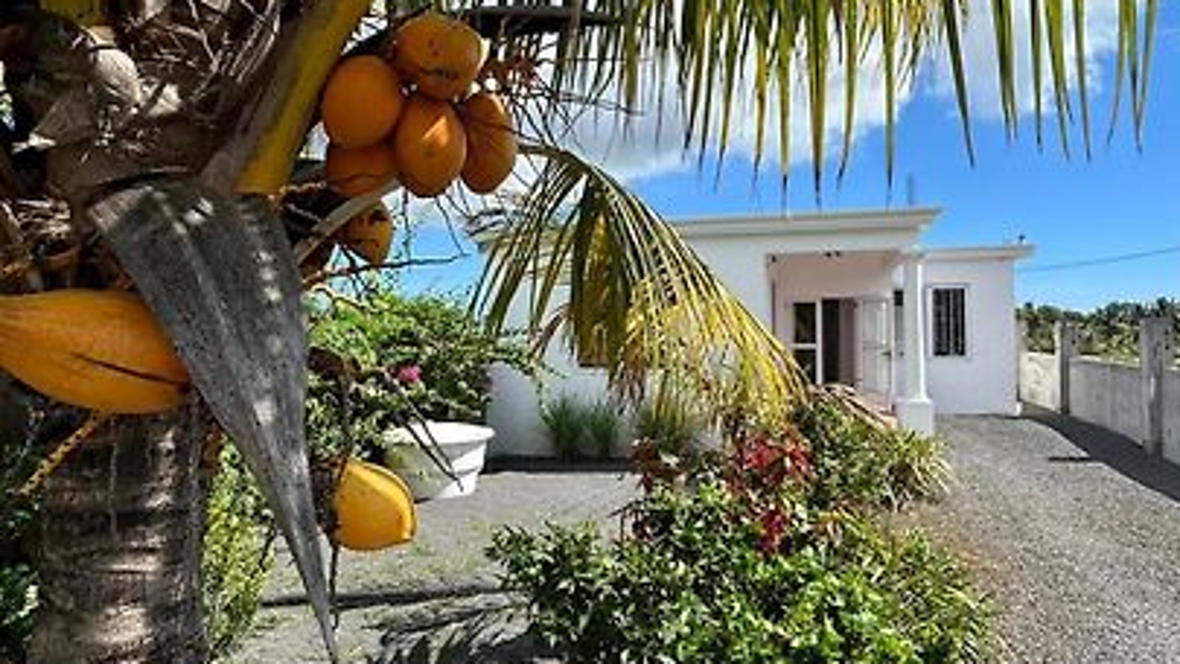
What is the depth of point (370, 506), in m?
1.984
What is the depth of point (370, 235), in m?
2.135
